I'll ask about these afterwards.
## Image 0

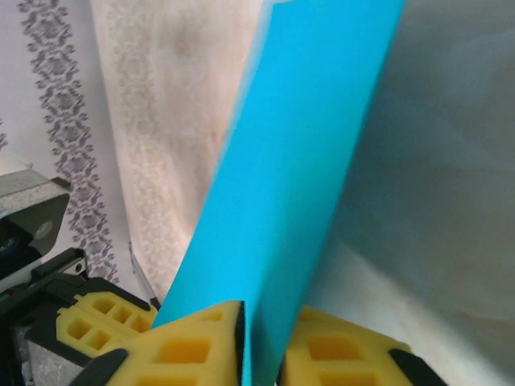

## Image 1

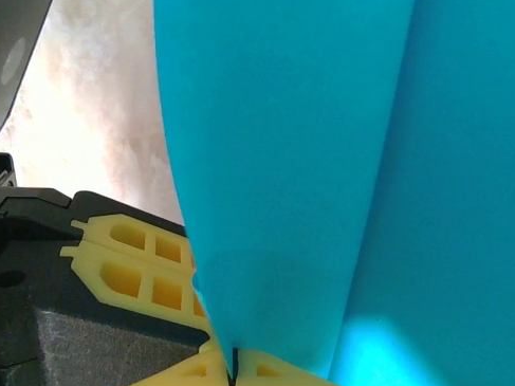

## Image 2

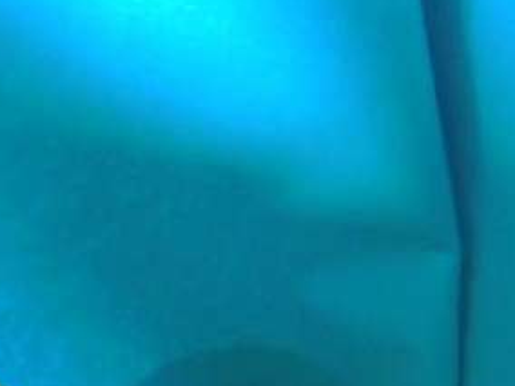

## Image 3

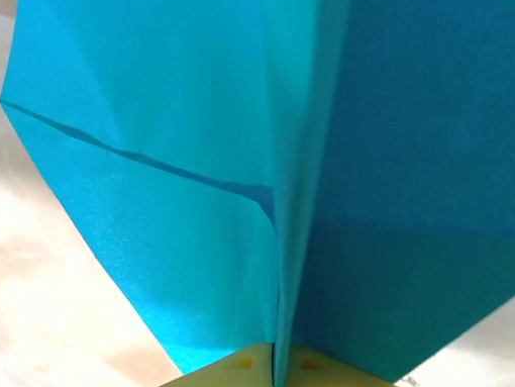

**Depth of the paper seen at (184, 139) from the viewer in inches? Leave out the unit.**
3.4

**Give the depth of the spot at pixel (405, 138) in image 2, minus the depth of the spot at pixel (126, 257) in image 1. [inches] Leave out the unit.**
-1.6

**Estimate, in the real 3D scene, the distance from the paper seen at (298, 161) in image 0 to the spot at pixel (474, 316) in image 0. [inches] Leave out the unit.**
2.4

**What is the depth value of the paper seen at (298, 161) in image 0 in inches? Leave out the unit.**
3.5

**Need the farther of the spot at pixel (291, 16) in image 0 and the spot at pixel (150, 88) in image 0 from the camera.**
spot at pixel (150, 88) in image 0

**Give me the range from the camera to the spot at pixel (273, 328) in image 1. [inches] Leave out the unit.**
3.5

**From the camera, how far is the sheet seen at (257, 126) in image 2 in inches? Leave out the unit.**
2.5

